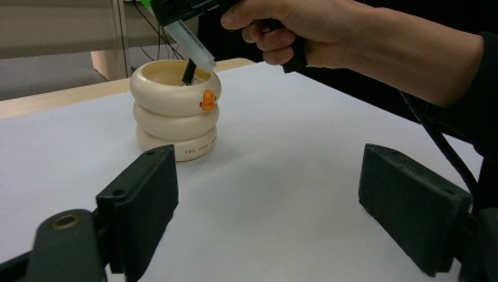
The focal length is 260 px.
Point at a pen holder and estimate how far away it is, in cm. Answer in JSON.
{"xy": [175, 107], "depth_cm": 26.7}
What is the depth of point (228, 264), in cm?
21.9
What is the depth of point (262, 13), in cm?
21.9
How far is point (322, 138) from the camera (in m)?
0.414
